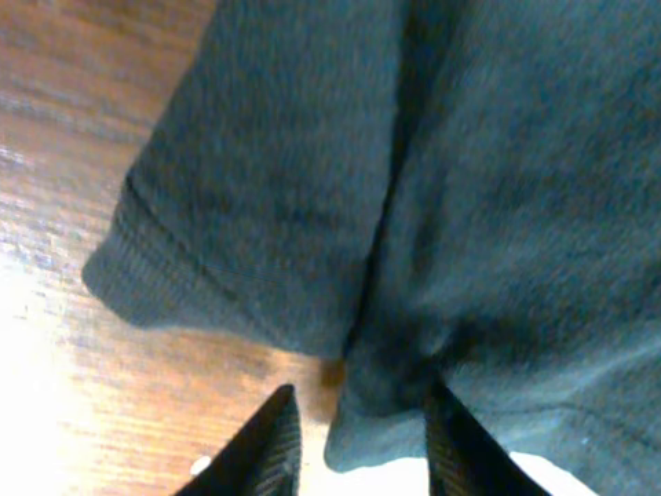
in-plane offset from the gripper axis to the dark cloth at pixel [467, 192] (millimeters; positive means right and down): (+19, -45)
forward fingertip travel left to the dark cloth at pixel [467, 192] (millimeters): 8
